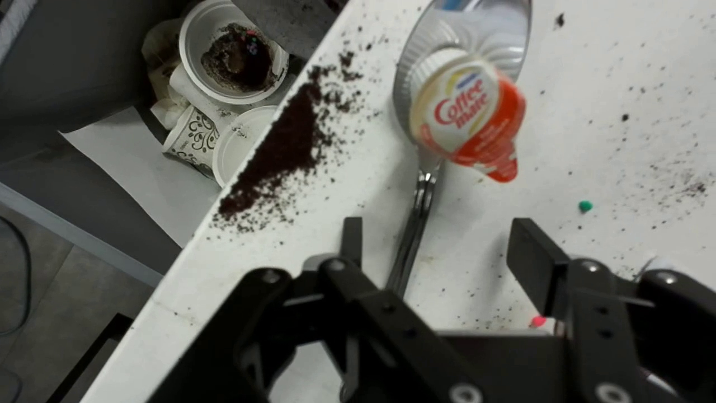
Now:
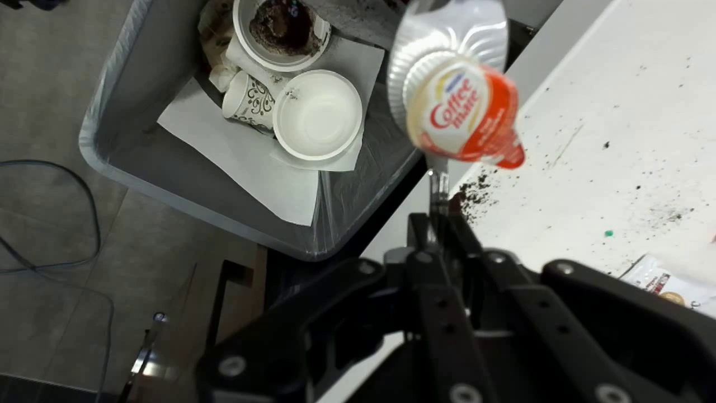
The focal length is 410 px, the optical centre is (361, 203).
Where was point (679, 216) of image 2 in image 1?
[701, 187]
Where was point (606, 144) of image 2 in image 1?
[561, 19]
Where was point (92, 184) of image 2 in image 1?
[32, 241]
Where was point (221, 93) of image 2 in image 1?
[167, 130]
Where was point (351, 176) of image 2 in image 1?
hidden
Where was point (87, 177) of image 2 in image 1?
[28, 232]
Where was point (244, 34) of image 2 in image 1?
[191, 61]
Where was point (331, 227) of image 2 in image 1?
hidden
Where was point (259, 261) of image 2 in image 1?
hidden
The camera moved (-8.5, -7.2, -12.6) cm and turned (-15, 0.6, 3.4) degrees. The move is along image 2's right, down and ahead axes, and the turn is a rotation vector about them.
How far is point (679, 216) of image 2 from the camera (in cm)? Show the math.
Same point in image 1: (701, 187)
Lens distortion: small
Corrected for the turn = (701, 187) rotated by (15, -0.6, -3.4) degrees = (707, 55)
Shift in y = 55 - 216 = -161 px
Pixels from centre = 55 - 203 = -148 px
Depth = (focal length × move down - pixels from centre × move ahead) / shift = (410 × (-7.2) - (-148) × (-12.6)) / (-161) = (-2952 - 1864.8) / (-161) = -4816.8 / (-161) = 29.9 cm
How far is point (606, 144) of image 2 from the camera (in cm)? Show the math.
Same point in image 1: (561, 19)
Lens distortion: small
Corrected for the turn = (561, 19) rotated by (15, -0.6, -3.4) degrees = (575, -144)
Shift in y = -144 - 144 = -288 px
Pixels from centre = -144 - 203 = -347 px
Depth = (focal length × move down - pixels from centre × move ahead) / shift = (410 × (-7.2) - (-347) × (-12.6)) / (-288) = (-2952 - 4372.2) / (-288) = -7324.2 / (-288) = 25.4 cm
